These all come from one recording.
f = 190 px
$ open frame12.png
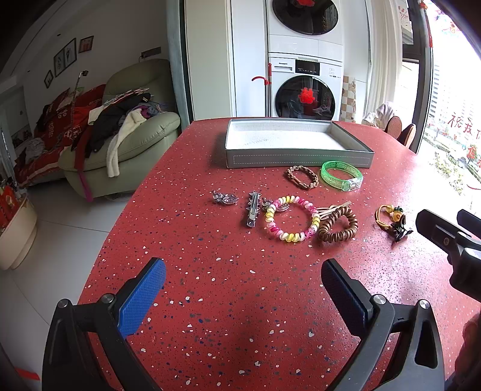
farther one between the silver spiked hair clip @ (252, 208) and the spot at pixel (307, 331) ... the silver spiked hair clip @ (252, 208)
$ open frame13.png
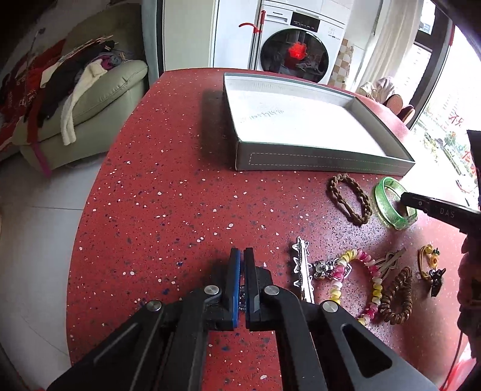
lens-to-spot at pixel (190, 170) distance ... 173 millimeters
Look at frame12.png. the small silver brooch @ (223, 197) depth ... 241 millimeters
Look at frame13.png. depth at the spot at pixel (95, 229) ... 127 millimeters
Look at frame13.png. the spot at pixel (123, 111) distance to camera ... 640 millimeters
